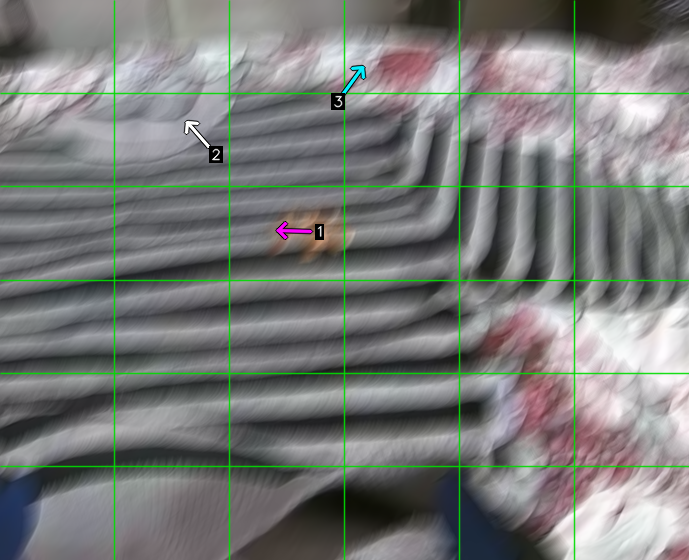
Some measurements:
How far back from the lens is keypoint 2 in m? 0.401
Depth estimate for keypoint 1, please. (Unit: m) 0.337
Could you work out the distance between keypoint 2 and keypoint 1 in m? 0.148
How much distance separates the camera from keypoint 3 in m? 0.436
